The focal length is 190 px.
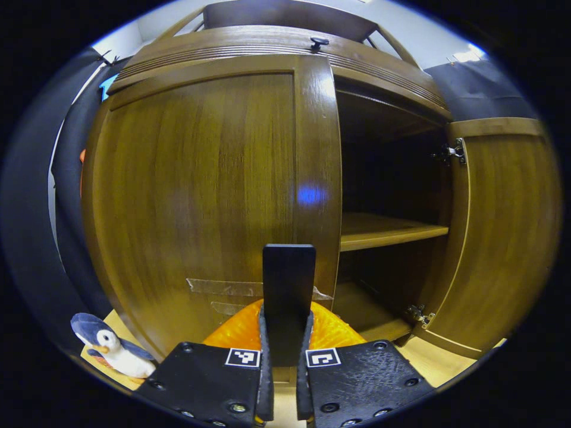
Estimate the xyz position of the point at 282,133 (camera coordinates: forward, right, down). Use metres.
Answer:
(0.142, -0.003, -0.074)

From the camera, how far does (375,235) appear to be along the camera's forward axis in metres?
0.216

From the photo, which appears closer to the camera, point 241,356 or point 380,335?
point 241,356

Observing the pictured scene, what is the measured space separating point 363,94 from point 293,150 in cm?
15.7

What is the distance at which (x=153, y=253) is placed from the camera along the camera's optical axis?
15.3 cm

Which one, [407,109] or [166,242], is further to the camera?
[407,109]

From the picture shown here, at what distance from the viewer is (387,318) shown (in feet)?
1.146

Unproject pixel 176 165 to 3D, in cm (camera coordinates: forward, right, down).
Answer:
(14.2, -9.6, -4.9)

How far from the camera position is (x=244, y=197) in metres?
0.149

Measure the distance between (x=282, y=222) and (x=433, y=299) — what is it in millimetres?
355

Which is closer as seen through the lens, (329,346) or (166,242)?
(329,346)

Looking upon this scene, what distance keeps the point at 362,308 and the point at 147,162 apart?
0.553 m

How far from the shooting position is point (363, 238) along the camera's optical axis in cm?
20.7

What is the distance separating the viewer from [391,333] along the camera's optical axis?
293mm

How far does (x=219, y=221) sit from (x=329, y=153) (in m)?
0.109

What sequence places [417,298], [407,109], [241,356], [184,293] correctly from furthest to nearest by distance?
[417,298] → [407,109] → [184,293] → [241,356]

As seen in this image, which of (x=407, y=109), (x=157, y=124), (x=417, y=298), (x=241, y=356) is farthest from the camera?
(x=417, y=298)

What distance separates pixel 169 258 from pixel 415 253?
0.420 meters

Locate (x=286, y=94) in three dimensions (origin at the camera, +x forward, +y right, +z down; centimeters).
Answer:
(13.4, 0.1, -11.8)

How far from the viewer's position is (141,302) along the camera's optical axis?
0.531ft

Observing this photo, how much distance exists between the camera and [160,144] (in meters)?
0.138

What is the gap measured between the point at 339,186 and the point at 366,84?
6.66 inches

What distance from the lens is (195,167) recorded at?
143mm
